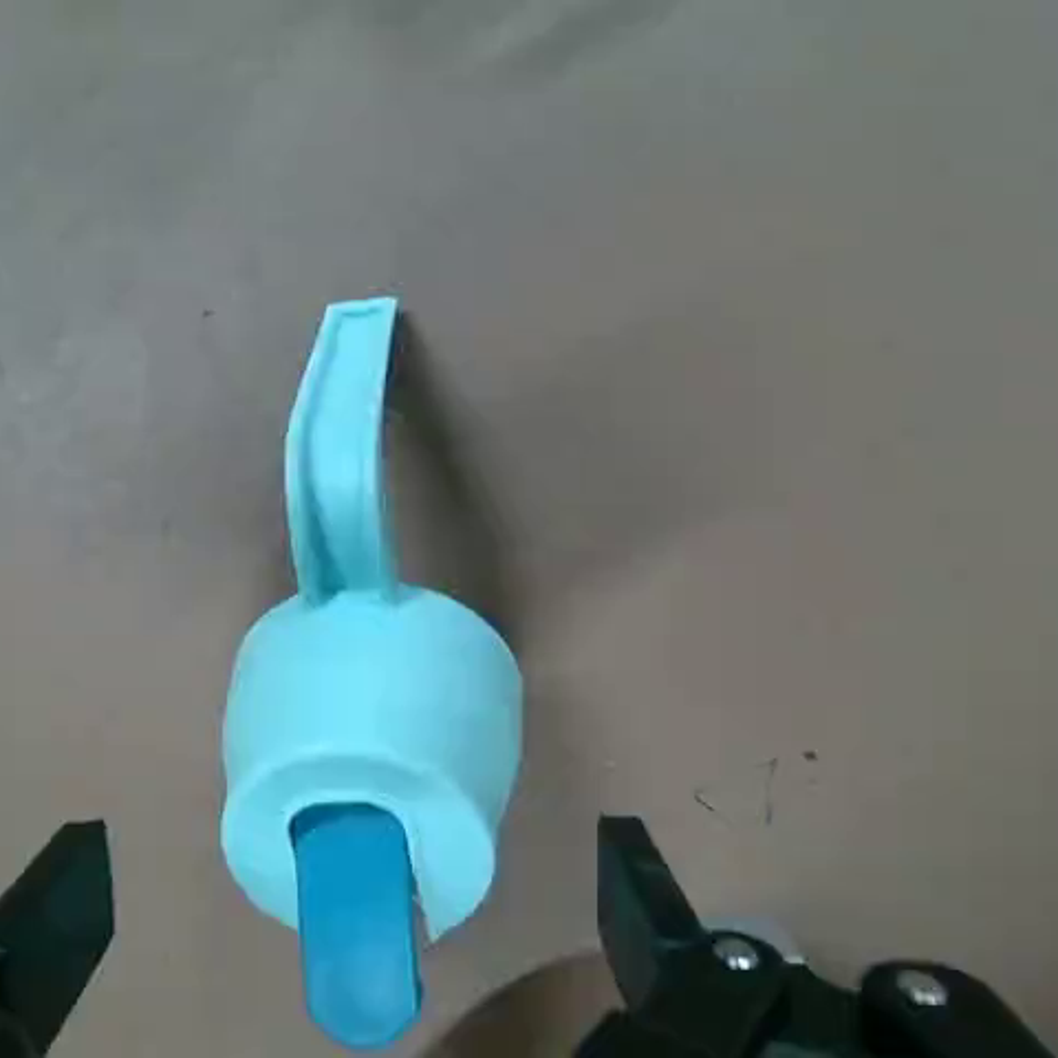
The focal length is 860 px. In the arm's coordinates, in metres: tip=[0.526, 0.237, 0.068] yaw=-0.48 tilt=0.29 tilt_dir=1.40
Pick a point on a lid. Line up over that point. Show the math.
Lid: pixel (371, 715)
Where the gripper would land: (359, 831)
Offset right in the image ≈ 0.003 m
Offset up in the image ≈ 0.021 m
Image right, in the arm's axes = (cos(yaw), sin(yaw)) = (cos(-0.48), sin(-0.48)) = (0.887, -0.462)
Image up, in the arm's axes = (-sin(yaw), cos(yaw)) = (0.462, 0.887)
Move = offset right × image right + offset up × image up = 0.003 × (0.887, -0.462) + 0.021 × (0.462, 0.887) = (0.012, 0.017) m
New position = tip + move = (0.526, 0.237) + (0.012, 0.017) = (0.538, 0.254) m
Length of the move = √(0.012² + 0.017²) = 0.021 m
Already lined up (within 0.02 m)? 0.021 ≥ 0.02, so no
